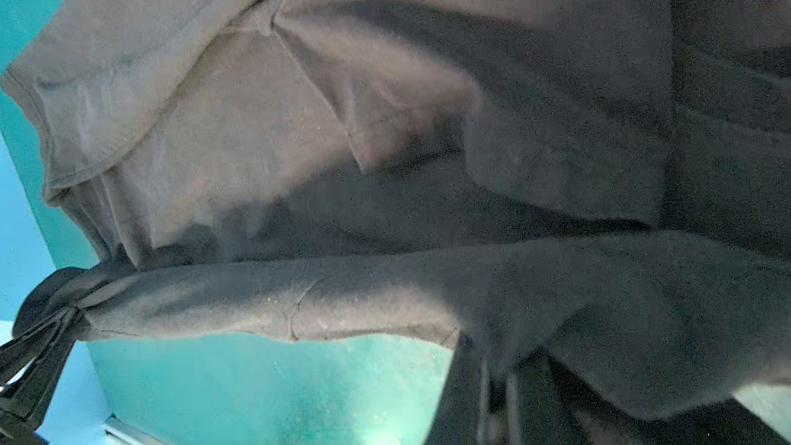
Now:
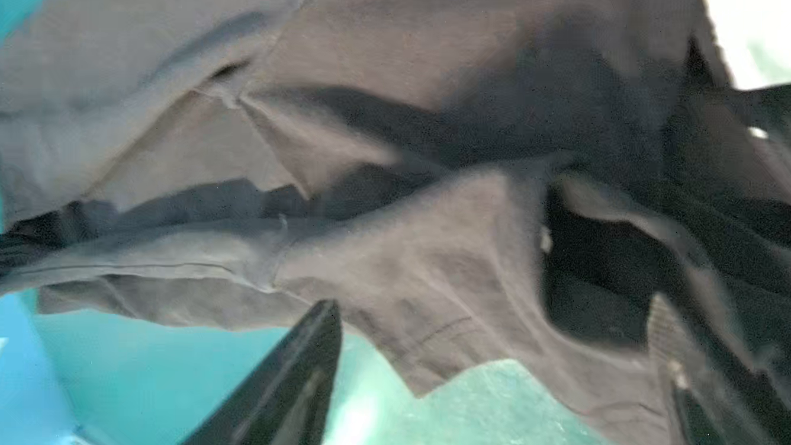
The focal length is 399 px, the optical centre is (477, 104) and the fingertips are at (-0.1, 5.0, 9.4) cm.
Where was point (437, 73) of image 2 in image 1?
out of view
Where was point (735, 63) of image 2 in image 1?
out of view
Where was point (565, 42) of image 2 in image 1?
out of view
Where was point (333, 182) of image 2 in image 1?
[362, 95]
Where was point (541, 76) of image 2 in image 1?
out of view
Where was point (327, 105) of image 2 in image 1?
[356, 14]
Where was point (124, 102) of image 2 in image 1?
[168, 44]
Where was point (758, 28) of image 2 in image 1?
out of view
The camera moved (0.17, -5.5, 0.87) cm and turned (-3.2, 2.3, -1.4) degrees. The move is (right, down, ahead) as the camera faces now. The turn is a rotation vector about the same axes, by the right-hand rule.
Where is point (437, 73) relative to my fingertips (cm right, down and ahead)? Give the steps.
Same point in image 1: out of view, so can't triangulate
Estimated depth ≈ 16.1 cm
Right of the camera = (x - centre x) × depth / focal length = (437 - 477) × 16.1 / 399 = -1.6 cm
Down from the camera = (y - centre y) × depth / focal length = (73 - 104) × 16.1 / 399 = -1.3 cm
From the fingertips = (right, down, depth) - fingertips = (-1.6, -1.3, 16.1) - (-0.1, 5.0, 9.4) = (-1.5, -6.3, 6.7) cm
Between the fingers? no
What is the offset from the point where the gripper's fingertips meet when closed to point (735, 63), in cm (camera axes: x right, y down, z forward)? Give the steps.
Same point in image 1: out of view, so can't triangulate
Estimated depth ≈ 11.5 cm
Right of the camera = (x - centre x) × depth / focal length = (735 - 477) × 11.5 / 399 = 7.4 cm
Down from the camera = (y - centre y) × depth / focal length = (63 - 104) × 11.5 / 399 = -1.2 cm
From the fingertips = (right, down, depth) - fingertips = (7.4, -1.2, 11.5) - (-0.1, 5.0, 9.4) = (7.5, -6.2, 2.1) cm
Between the fingers? no
